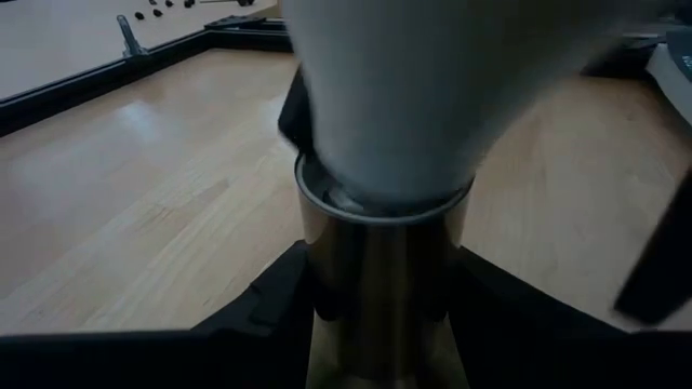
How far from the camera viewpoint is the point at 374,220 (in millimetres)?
69

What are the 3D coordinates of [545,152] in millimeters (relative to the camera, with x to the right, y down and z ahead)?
(126, -28, 222)

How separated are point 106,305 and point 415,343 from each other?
0.123 metres

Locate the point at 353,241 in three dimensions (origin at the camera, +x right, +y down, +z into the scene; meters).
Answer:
(0.001, 0.009, 0.072)

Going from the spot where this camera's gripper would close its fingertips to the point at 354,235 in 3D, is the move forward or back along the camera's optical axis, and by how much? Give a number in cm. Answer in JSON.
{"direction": "back", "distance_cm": 3.8}

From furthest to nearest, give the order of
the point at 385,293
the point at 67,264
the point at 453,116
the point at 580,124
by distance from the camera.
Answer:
the point at 580,124
the point at 67,264
the point at 385,293
the point at 453,116

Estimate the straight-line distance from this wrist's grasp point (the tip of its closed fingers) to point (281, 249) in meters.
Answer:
0.065

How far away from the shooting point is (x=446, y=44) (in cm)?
4.6

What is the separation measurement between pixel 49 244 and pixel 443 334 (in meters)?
0.187

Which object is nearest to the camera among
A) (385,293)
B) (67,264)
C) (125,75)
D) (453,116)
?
(453,116)

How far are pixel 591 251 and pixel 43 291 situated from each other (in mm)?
237

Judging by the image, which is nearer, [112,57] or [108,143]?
[108,143]

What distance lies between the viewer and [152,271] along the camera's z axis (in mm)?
152

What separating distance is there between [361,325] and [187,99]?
295 millimetres

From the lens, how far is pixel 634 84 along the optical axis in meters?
0.306

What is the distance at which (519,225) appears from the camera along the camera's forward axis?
170mm

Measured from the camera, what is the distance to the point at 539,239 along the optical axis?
0.161 m

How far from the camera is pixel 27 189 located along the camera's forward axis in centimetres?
20.8

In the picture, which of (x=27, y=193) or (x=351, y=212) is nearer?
(x=351, y=212)

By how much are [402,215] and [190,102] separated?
29.5 cm

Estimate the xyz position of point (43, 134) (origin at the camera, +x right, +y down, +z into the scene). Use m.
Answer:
(-0.238, -0.049, 0.270)

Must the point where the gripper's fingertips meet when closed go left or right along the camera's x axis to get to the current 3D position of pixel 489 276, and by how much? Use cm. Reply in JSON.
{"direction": "right", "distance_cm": 2.2}

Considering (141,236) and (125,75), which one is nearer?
(141,236)

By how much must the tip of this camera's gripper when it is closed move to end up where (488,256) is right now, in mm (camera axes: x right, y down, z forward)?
(52, 7, 45)

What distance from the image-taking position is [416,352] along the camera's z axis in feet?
0.327

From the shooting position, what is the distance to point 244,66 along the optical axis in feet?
1.274

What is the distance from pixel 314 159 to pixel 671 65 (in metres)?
0.326
